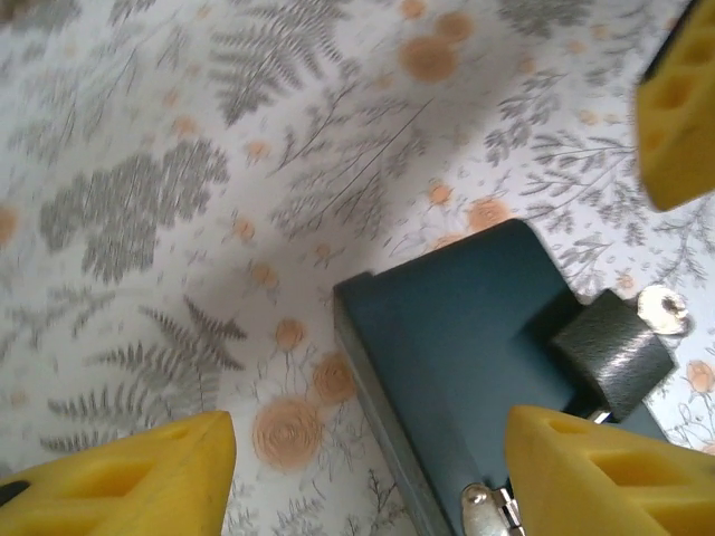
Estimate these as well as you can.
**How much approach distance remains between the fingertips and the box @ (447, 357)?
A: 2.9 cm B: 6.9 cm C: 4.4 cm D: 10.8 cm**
C: 4.4 cm

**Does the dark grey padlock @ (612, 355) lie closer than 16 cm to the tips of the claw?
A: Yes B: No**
A: Yes

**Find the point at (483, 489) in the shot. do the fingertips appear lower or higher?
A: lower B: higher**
B: higher

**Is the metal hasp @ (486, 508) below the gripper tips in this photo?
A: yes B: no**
A: yes

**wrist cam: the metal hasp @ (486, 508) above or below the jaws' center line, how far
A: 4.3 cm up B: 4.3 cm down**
B: 4.3 cm down

